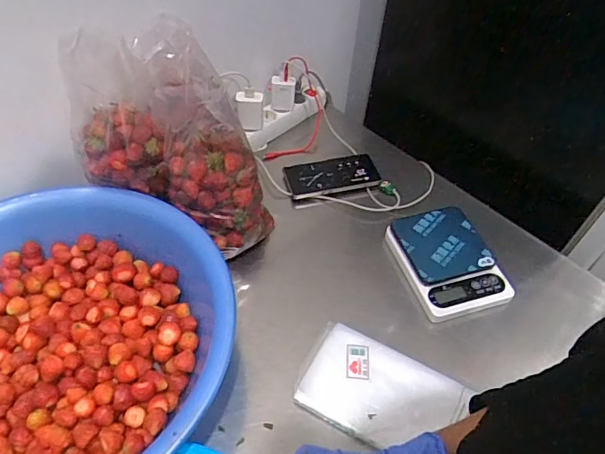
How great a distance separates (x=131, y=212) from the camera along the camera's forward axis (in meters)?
0.65

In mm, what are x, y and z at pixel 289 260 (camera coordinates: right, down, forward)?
(-21, 54, 755)

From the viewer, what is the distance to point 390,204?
32.34 inches

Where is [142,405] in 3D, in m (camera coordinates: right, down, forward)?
(-0.179, 0.200, 0.525)

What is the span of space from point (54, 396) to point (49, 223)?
9.26 inches

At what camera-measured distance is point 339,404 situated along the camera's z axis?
1.873 feet

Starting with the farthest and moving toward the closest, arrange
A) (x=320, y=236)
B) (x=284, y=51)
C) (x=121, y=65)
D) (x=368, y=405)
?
1. (x=284, y=51)
2. (x=320, y=236)
3. (x=121, y=65)
4. (x=368, y=405)

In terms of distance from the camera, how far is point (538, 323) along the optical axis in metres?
0.68

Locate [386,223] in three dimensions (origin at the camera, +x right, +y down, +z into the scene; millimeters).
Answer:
(145, -6, 805)

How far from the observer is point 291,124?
0.93 meters

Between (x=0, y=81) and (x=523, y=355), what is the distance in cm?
79.9

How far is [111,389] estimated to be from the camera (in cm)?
53.1

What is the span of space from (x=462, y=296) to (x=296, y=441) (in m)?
0.31

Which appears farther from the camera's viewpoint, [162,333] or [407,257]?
[407,257]

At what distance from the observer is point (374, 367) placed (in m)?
0.61

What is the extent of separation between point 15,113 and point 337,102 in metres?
0.73

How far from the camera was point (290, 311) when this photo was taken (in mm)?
688

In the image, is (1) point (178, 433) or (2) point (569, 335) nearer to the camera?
(1) point (178, 433)

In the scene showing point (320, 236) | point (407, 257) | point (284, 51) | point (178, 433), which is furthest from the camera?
point (284, 51)

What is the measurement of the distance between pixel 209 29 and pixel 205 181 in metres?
0.32

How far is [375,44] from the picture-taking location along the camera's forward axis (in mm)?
1033

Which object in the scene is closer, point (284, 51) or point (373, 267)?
point (373, 267)

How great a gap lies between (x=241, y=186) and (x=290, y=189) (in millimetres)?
192
